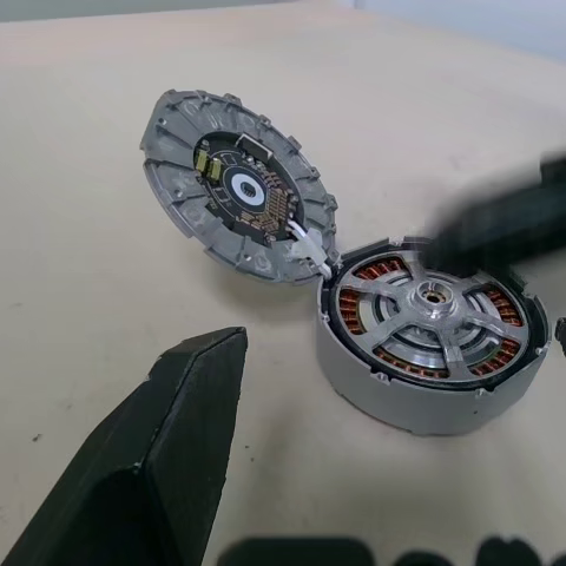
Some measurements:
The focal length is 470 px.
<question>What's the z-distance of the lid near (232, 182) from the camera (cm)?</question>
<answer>approx. 17.8 cm</answer>
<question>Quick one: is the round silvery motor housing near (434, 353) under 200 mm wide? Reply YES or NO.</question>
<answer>YES</answer>
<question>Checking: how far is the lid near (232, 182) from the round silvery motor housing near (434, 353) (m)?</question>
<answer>approx. 0.100 m</answer>
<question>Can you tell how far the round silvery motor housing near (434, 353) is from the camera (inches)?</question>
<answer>approx. 6.5 in</answer>
